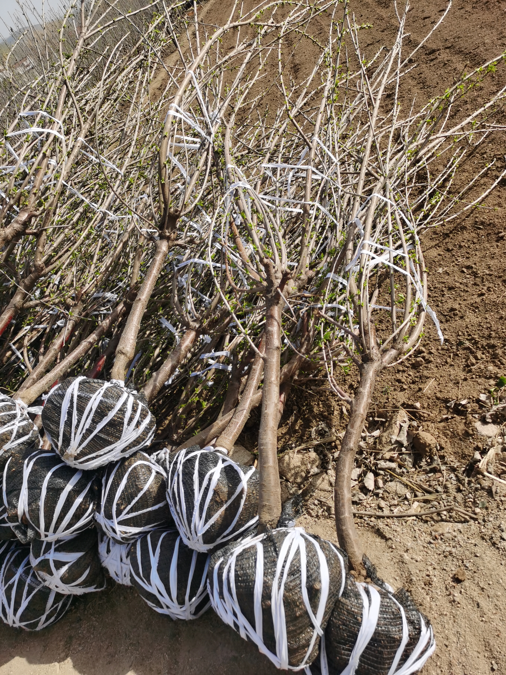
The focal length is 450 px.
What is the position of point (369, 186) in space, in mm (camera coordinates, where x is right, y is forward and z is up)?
(608, 2314, 784)

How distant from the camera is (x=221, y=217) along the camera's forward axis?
2.57 metres

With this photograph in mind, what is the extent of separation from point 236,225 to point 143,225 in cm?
65

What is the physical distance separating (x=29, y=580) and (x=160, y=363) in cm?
117

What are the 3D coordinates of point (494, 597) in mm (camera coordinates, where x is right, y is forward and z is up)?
(765, 1414, -824)

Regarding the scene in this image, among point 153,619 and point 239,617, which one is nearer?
point 239,617

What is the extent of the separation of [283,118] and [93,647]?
11.1ft

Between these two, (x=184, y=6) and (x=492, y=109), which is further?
(x=184, y=6)

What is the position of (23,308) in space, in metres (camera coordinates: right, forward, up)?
(-1.20, 2.32, 0.15)

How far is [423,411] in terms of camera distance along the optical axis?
1.97 meters

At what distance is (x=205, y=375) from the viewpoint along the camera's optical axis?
217 cm

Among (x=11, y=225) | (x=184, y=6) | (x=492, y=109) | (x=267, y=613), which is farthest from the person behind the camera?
(x=184, y=6)

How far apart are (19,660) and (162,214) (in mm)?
2010

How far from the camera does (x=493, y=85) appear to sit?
3.06 m

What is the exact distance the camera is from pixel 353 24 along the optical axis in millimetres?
2357

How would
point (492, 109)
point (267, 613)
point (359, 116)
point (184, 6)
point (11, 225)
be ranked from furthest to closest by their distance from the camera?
point (184, 6)
point (359, 116)
point (492, 109)
point (11, 225)
point (267, 613)

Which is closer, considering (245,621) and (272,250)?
(245,621)

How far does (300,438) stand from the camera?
212cm

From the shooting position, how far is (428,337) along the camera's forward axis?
2.21 meters

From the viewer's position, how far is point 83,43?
256cm

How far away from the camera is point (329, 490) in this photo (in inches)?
74.4

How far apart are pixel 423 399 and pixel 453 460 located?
1.05 feet

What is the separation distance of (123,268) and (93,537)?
4.96 ft
